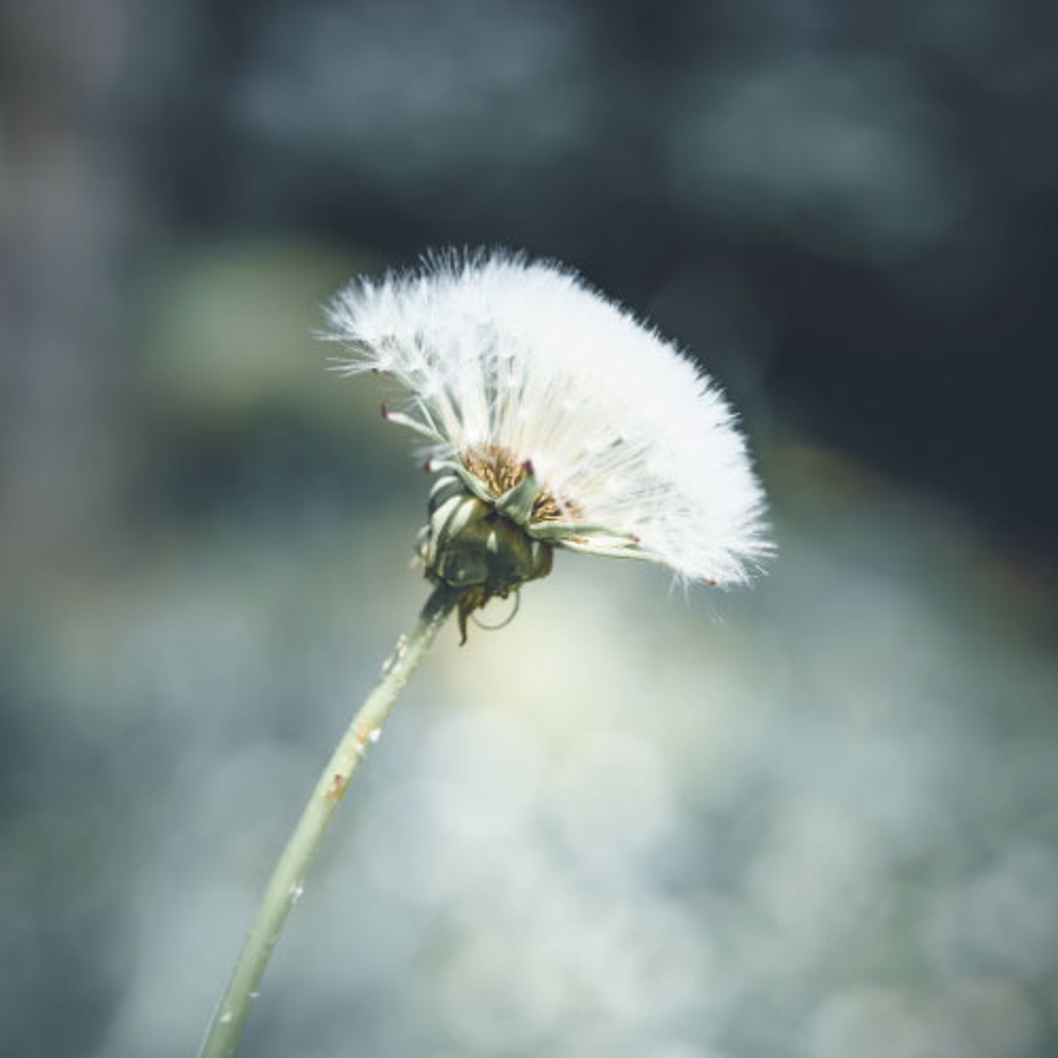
[request] distance camera the green calyx
a. 12 cm b. 21 cm
[reply] a
[request] please estimate depth for the dandelion seed
a. 13 cm b. 22 cm
[reply] a
[request] Let me know the depth of the spot at (572, 443).
a. 13 cm b. 26 cm c. 52 cm d. 7 cm
[reply] a
[request] What is the distance between the camera and the spot at (627, 513)?
a. 13 cm b. 7 cm c. 4 cm d. 2 cm
[reply] a
[request] Camera distance of the spot at (580, 502)?
a. 19 cm b. 13 cm c. 9 cm d. 27 cm
[reply] b
[request] Estimate the camera's range to the spot at (481, 331).
a. 13 cm b. 24 cm
[reply] a
